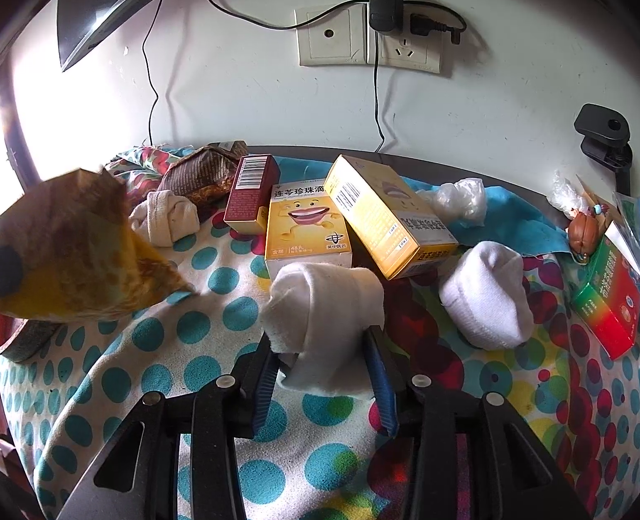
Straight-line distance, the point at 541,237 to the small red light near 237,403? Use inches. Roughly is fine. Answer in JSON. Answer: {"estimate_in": null}
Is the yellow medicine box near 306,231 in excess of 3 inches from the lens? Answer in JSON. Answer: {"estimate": true}
